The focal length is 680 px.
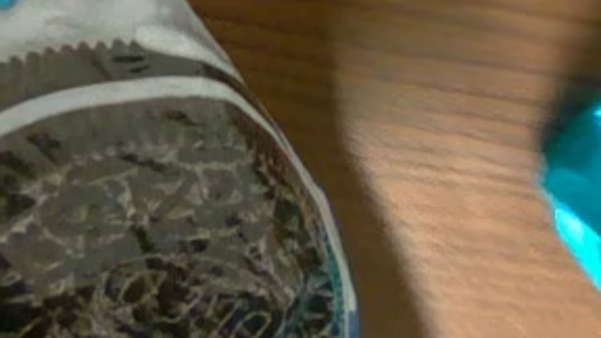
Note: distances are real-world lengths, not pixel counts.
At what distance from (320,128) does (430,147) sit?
2.2 cm

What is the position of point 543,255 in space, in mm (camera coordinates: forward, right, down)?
(145, 51, 18)

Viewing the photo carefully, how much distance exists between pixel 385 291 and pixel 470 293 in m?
0.019

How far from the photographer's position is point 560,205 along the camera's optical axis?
0.440ft

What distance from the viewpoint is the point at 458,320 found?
0.149 metres

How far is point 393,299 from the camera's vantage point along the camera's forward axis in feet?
0.479

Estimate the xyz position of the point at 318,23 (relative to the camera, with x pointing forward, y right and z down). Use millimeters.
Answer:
(125, 3, -26)

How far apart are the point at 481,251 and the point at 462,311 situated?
0.59 inches

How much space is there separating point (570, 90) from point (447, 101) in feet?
0.078

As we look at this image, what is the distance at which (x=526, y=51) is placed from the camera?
0.425ft

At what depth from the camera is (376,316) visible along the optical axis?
147 mm

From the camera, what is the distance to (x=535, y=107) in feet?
0.438

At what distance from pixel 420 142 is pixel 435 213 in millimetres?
16

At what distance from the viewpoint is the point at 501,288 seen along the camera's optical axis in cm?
14.7

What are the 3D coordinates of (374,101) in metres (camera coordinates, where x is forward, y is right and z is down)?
(0.130, 0.014, -0.013)

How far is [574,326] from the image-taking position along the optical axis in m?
0.152

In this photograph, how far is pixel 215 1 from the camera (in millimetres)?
121
